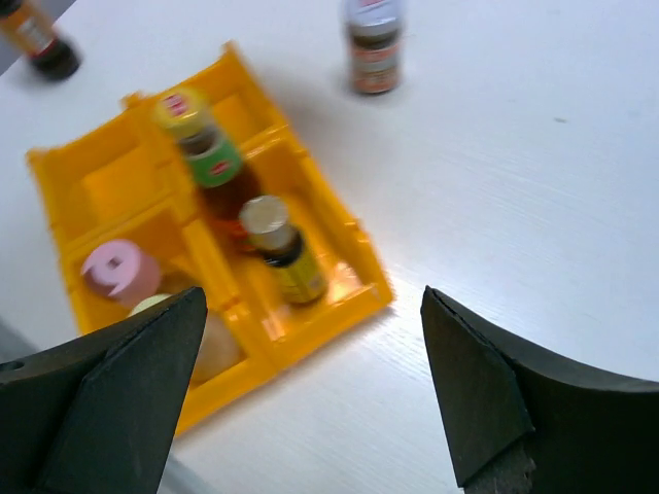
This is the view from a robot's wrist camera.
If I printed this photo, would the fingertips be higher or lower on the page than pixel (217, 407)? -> Higher
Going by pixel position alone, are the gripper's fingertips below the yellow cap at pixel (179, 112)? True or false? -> True
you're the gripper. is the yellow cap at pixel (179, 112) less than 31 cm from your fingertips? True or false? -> True
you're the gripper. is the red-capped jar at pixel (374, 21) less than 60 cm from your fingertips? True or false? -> True
